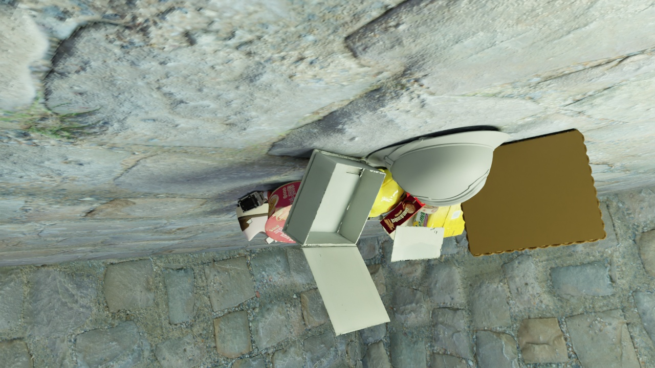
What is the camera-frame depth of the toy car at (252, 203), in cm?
117.3
